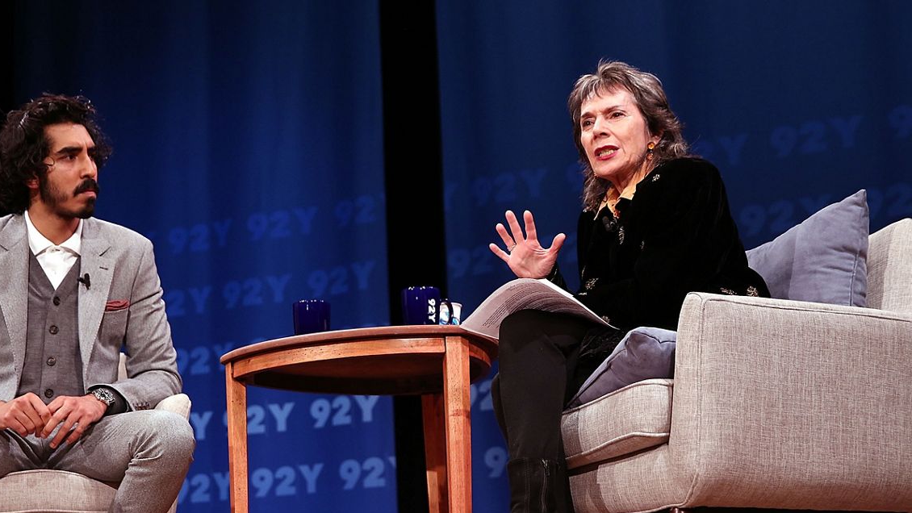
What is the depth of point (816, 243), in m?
4.684
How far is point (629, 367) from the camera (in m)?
4.082
